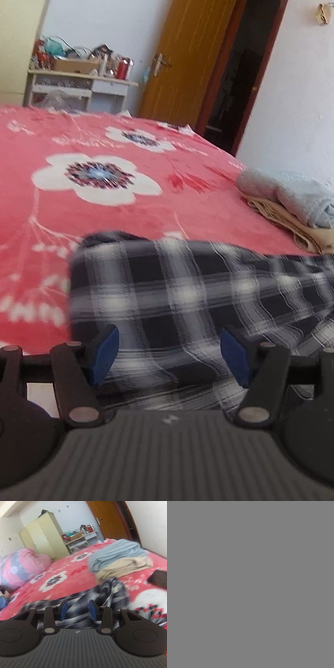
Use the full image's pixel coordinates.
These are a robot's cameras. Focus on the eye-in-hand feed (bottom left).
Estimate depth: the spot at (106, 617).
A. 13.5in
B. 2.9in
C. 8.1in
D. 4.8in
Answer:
B. 2.9in
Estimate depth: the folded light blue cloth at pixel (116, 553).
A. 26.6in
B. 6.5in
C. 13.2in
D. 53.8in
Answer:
C. 13.2in
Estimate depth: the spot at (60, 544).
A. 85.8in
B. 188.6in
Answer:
A. 85.8in
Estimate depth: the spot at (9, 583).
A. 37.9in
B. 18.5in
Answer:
A. 37.9in
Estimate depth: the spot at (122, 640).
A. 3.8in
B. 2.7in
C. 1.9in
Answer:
C. 1.9in
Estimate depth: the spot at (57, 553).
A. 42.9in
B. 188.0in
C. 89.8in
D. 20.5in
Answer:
C. 89.8in
